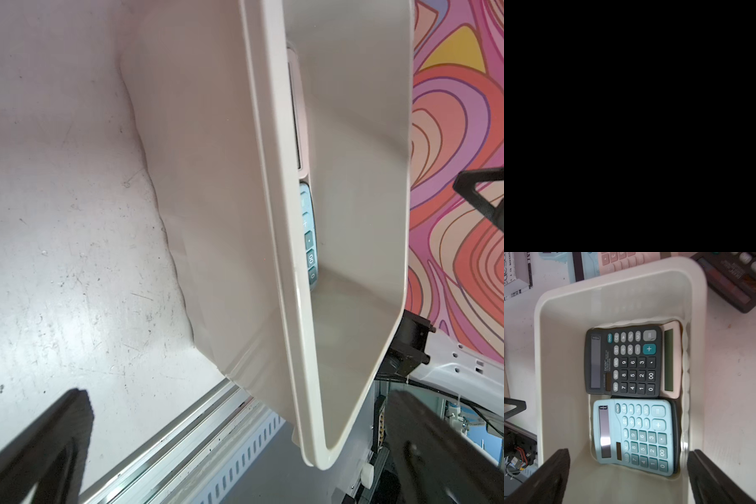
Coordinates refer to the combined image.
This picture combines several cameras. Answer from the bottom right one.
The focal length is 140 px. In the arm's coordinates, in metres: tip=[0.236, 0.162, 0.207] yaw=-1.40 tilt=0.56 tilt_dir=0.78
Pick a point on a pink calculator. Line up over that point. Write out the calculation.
Pink calculator: pixel (672, 361)
Where the gripper would land: (662, 409)
Offset right in the picture: about 0.014 m
Offset up in the picture: about 0.076 m
Picture right, in the arm's axes = (cos(yaw), sin(yaw)) = (cos(-1.40), sin(-1.40)) = (0.170, -0.985)
Picture up, in the arm's axes = (-sin(yaw), cos(yaw)) = (0.985, 0.170)
Move = offset right * picture right + offset up * picture up = 0.014 * (0.170, -0.985) + 0.076 * (0.985, 0.170) = (0.077, -0.001) m
Target = tip + move = (0.236, 0.162) + (0.077, -0.001) = (0.313, 0.161) m
Distance to move = sqrt(0.077^2 + (-0.001)^2) = 0.077 m
Lined up already (within 0.02 m)? 0.077 >= 0.02, so no
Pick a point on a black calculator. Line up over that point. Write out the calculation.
Black calculator: pixel (624, 362)
Where the gripper would land: (662, 409)
Offset right in the picture: about -0.069 m
Offset up in the picture: about 0.076 m
Picture right, in the arm's axes = (cos(yaw), sin(yaw)) = (cos(-1.40), sin(-1.40)) = (0.170, -0.985)
Picture up, in the arm's axes = (-sin(yaw), cos(yaw)) = (0.985, 0.170)
Move = offset right * picture right + offset up * picture up = -0.069 * (0.170, -0.985) + 0.076 * (0.985, 0.170) = (0.063, 0.081) m
Target = tip + move = (0.236, 0.162) + (0.063, 0.081) = (0.299, 0.243) m
Distance to move = sqrt(0.063^2 + 0.081^2) = 0.103 m
Lined up already (within 0.02 m)? 0.103 >= 0.02, so no
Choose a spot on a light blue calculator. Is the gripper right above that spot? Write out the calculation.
Light blue calculator: pixel (635, 437)
Where the gripper would land: (662, 409)
Offset right in the picture: about -0.049 m
Offset up in the picture: about -0.051 m
Picture right, in the arm's axes = (cos(yaw), sin(yaw)) = (cos(-1.40), sin(-1.40)) = (0.170, -0.985)
Picture up, in the arm's axes = (-sin(yaw), cos(yaw)) = (0.985, 0.170)
Move = offset right * picture right + offset up * picture up = -0.049 * (0.170, -0.985) + (-0.051) * (0.985, 0.170) = (-0.059, 0.040) m
Target = tip + move = (0.236, 0.162) + (-0.059, 0.040) = (0.177, 0.202) m
Distance to move = sqrt((-0.059)^2 + 0.040^2) = 0.071 m
Lined up (within 0.02 m)? 0.071 >= 0.02, so no
